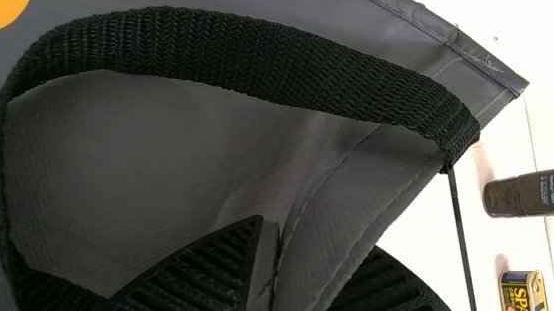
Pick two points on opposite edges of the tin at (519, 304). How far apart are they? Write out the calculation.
Actual span ≈ 6.7 cm
Edges: (502, 307), (546, 300)
Span in pixels = √((546 - 502)² + (307 - 300)²) = 45 px
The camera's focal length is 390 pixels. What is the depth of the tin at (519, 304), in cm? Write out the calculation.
Depth = focal length · actual span / span in pixels = 390 · 6.7 / 45 = 58.1 cm
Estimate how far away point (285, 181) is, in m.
0.213
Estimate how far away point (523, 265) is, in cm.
67.4
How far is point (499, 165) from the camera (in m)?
0.662
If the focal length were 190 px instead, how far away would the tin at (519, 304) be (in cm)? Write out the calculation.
Depth = focal length · actual span / span in pixels = 190 · 6.7 / 45 = 28.3 cm
